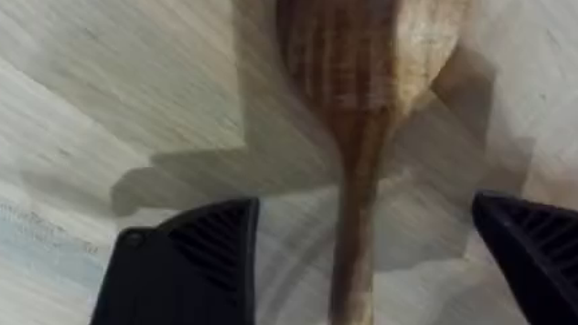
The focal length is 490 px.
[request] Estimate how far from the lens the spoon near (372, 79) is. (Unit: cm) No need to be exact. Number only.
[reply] 19
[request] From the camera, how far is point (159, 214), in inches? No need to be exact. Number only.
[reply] 8
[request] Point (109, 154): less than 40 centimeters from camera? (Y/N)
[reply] Y
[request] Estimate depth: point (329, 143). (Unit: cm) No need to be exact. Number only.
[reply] 20
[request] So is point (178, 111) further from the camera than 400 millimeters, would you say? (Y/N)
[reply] N
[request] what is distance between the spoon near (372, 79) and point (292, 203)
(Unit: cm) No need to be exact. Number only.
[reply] 6
